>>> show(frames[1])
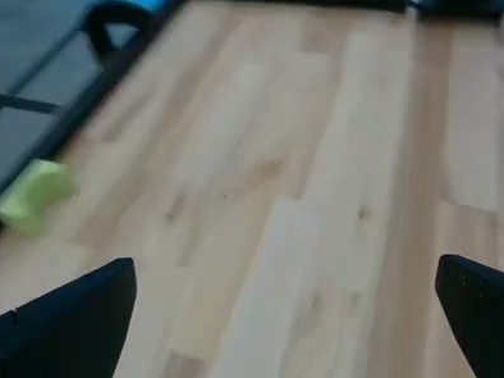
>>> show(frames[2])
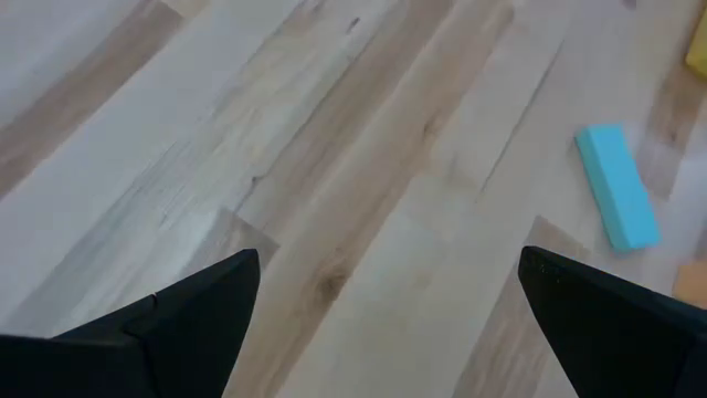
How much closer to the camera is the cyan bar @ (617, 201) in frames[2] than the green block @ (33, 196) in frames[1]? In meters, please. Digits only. 0.116
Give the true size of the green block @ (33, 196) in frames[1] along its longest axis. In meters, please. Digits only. 0.071
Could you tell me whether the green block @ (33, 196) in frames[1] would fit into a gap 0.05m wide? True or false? true
